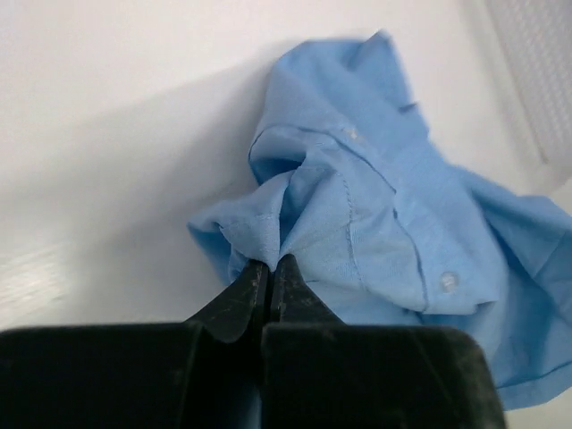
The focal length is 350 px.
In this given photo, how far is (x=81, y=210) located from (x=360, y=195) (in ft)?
0.554

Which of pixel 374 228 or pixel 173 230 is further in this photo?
pixel 173 230

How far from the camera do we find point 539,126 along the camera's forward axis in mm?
484

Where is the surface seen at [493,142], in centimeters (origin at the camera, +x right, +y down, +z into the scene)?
(25.6, -9.6, 43.2)

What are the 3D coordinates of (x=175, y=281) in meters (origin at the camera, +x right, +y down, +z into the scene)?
(-0.078, 0.043, 0.241)

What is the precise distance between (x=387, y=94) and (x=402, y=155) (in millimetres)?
67

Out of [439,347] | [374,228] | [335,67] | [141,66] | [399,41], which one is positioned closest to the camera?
[439,347]

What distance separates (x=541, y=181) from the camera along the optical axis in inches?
19.06

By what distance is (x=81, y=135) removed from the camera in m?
0.215

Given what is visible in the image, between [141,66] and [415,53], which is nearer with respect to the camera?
[141,66]

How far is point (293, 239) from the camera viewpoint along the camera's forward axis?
0.147m

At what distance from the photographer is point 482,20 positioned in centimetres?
43.0

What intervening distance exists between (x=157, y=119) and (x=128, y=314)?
0.131 m

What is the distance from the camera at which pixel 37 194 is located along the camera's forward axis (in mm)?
204

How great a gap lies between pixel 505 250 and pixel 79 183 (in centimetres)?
33.8

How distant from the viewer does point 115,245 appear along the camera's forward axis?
22.3 centimetres

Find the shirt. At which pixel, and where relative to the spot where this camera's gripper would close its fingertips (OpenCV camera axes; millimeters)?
[374,223], offset (56, -14, 53)

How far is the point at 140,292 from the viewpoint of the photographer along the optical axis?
230 mm
